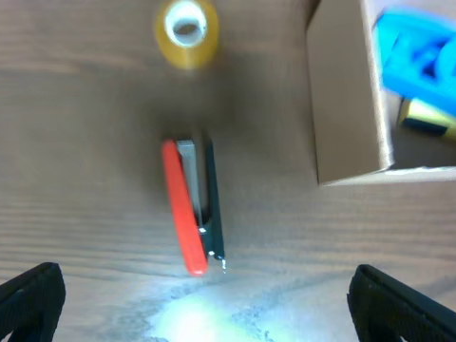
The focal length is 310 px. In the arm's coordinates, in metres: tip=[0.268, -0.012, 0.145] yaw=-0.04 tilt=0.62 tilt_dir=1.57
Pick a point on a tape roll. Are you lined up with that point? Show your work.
Tape roll: at (187, 17)
Where the gripper would land if it went straight down: (205, 247)
Error right in the image ≈ -0.017 m
Error up in the image ≈ 0.182 m
Image right, in the arm's axes = (cos(yaw), sin(yaw)) = (cos(-0.04), sin(-0.04)) = (0.999, -0.040)
Image up, in the arm's axes = (-sin(yaw), cos(yaw)) = (0.040, 0.999)
Move = error right · image right + error up · image up = -0.017 · (0.999, -0.040) + 0.182 · (0.040, 0.999) = (-0.010, 0.182) m
Target = tip + move = (0.268, -0.012) + (-0.010, 0.182) = (0.258, 0.170) m
Length of the move = √((-0.010)² + 0.182²) = 0.182 m
Lined up (within 0.02 m)? 0.182 ≥ 0.02, so no
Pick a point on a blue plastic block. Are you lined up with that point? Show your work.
Blue plastic block: at (443, 66)
Where the gripper would land if it went straight down: (205, 247)
Error right in the image ≈ 0.166 m
Error up in the image ≈ 0.129 m
Image right, in the arm's axes = (cos(yaw), sin(yaw)) = (cos(-0.04), sin(-0.04)) = (0.999, -0.040)
Image up, in the arm's axes = (-sin(yaw), cos(yaw)) = (0.040, 0.999)
Move = error right · image right + error up · image up = 0.166 · (0.999, -0.040) + 0.129 · (0.040, 0.999) = (0.171, 0.122) m
Target = tip + move = (0.268, -0.012) + (0.171, 0.122) = (0.439, 0.110) m
Length of the move = √(0.171² + 0.122²) = 0.210 m
Lined up (within 0.02 m)? 0.210 ≥ 0.02, so no
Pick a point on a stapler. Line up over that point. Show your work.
Stapler: at (187, 153)
Where the gripper would land if it went straight down: (205, 247)
Error right in the image ≈ -0.015 m
Error up in the image ≈ 0.071 m
Image right, in the arm's axes = (cos(yaw), sin(yaw)) = (cos(-0.04), sin(-0.04)) = (0.999, -0.040)
Image up, in the arm's axes = (-sin(yaw), cos(yaw)) = (0.040, 0.999)
Move = error right · image right + error up · image up = -0.015 · (0.999, -0.040) + 0.071 · (0.040, 0.999) = (-0.012, 0.072) m
Target = tip + move = (0.268, -0.012) + (-0.012, 0.072) = (0.256, 0.060) m
Length of the move = √((-0.012)² + 0.072²) = 0.073 m
Lined up to begin with (within 0.02 m)? 0.073 ≥ 0.02, so no
